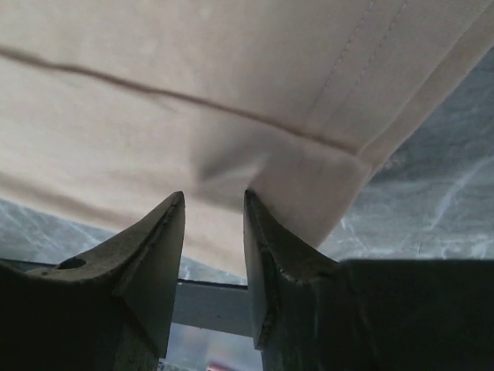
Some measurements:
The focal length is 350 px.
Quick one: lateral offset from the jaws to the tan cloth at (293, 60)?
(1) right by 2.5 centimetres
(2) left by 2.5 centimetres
(1) right by 2.5 centimetres
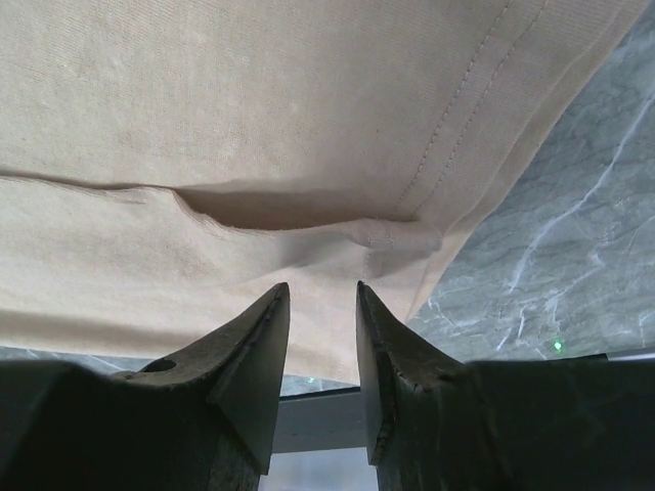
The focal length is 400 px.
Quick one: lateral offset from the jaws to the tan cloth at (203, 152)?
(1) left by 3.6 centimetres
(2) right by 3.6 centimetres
(1) left by 3.6 centimetres
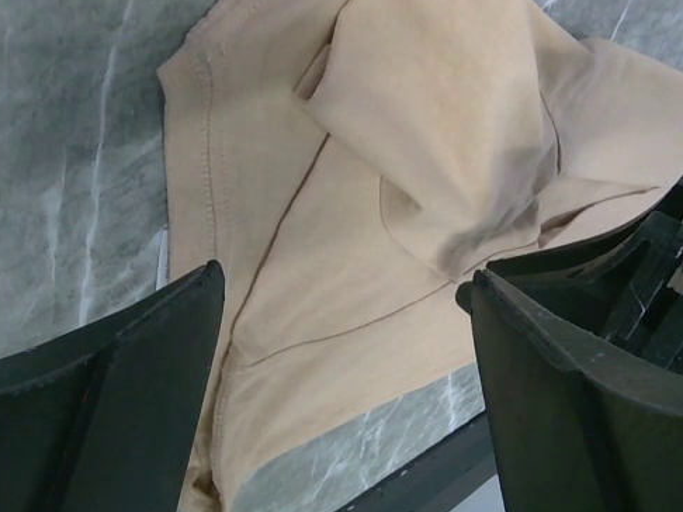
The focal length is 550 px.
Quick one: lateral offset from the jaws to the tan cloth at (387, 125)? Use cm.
right by 1.3 centimetres
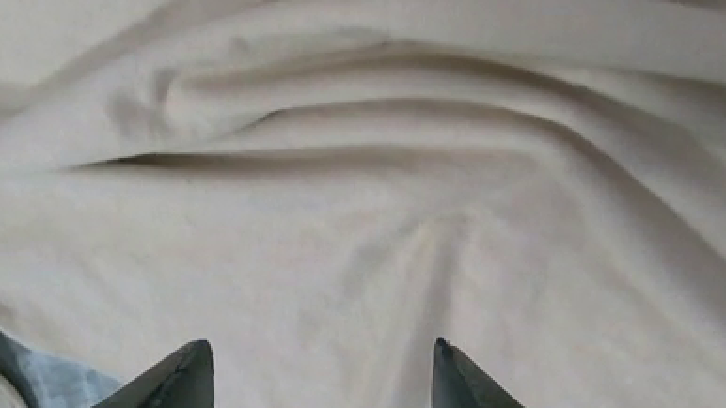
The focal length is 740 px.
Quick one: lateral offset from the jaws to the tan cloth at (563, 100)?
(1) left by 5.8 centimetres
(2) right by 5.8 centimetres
(2) right by 5.8 centimetres
